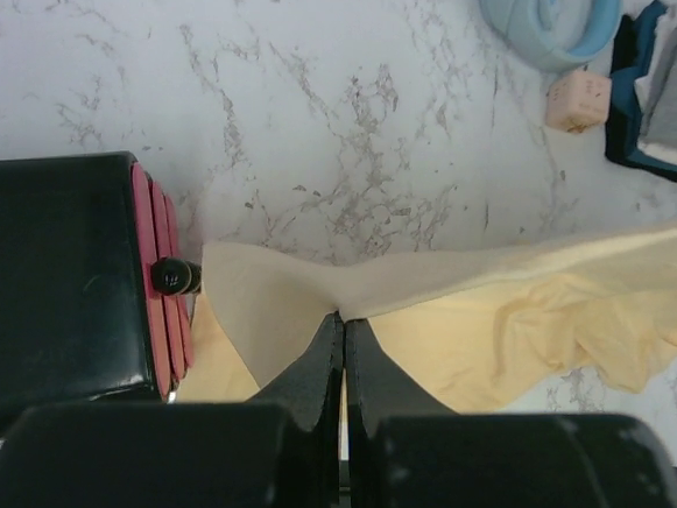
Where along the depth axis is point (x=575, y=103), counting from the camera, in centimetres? Around 56.0 cm
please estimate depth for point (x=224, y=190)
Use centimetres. Around 51.9 cm
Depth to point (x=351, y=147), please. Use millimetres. Around 554 mm
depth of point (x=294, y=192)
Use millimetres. Around 535 mm
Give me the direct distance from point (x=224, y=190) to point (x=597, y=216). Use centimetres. Around 49.5 cm
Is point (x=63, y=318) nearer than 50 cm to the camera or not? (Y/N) Y
